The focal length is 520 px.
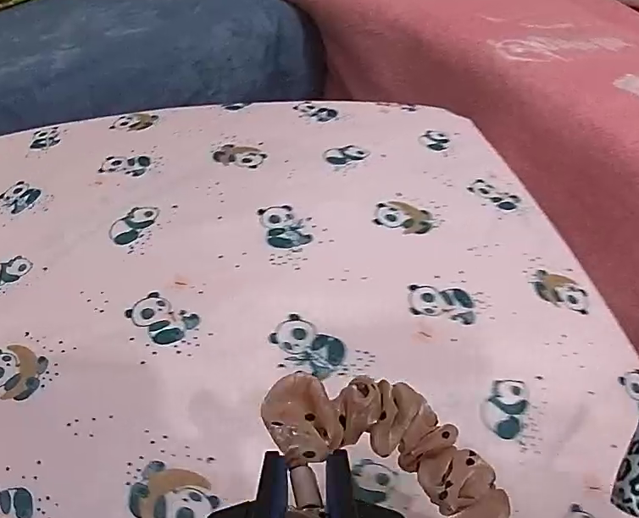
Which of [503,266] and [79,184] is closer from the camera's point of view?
[503,266]

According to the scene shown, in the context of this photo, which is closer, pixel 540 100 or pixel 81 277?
pixel 81 277

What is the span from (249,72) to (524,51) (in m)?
0.340

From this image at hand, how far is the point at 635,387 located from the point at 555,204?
246mm

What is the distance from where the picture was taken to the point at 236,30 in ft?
1.994

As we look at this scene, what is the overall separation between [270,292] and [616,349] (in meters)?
0.185

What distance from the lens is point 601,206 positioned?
15.71 inches

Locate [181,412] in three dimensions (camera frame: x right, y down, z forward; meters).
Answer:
(-0.056, 0.062, 0.201)

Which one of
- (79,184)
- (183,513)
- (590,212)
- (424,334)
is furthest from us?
(590,212)

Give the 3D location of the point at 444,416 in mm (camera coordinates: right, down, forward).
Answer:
(53, 66, 209)

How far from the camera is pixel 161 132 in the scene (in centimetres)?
35.7

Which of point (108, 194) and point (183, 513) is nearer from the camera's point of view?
point (183, 513)

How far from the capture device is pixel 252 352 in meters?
0.226

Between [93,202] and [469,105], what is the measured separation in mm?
357

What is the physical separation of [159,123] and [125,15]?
37.8 centimetres

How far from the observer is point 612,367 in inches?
9.25

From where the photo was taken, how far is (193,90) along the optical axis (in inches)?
23.39

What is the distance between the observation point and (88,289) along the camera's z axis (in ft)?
0.807

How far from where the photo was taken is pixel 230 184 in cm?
31.3

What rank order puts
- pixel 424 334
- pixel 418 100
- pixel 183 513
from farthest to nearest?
1. pixel 418 100
2. pixel 424 334
3. pixel 183 513

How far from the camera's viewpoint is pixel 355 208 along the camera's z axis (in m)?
0.306

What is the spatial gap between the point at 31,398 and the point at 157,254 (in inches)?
3.96

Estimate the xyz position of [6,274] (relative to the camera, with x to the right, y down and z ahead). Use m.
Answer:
(-0.171, 0.003, 0.250)
